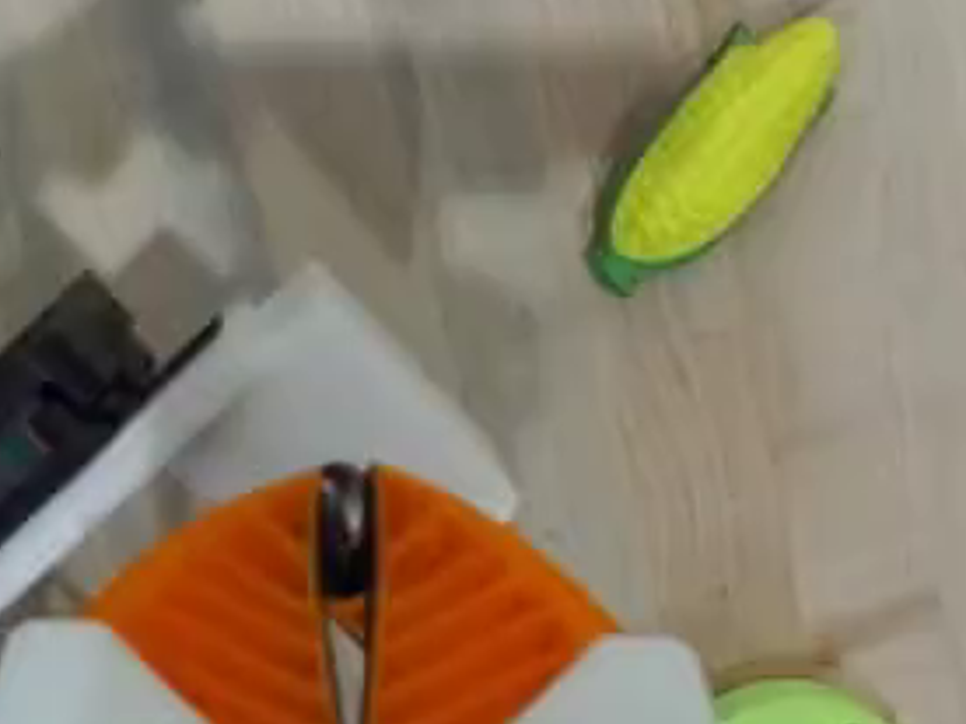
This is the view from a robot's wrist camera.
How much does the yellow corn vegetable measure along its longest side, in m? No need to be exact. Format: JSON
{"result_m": 0.10}
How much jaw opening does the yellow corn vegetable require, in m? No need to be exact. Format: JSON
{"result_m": 0.04}
